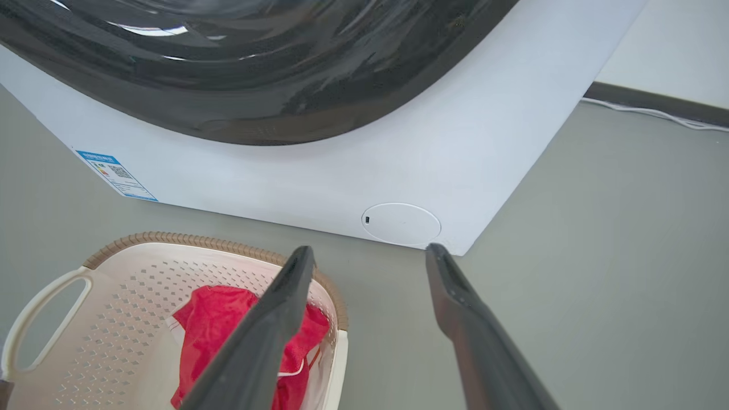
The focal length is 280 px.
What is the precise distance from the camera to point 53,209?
0.506 metres
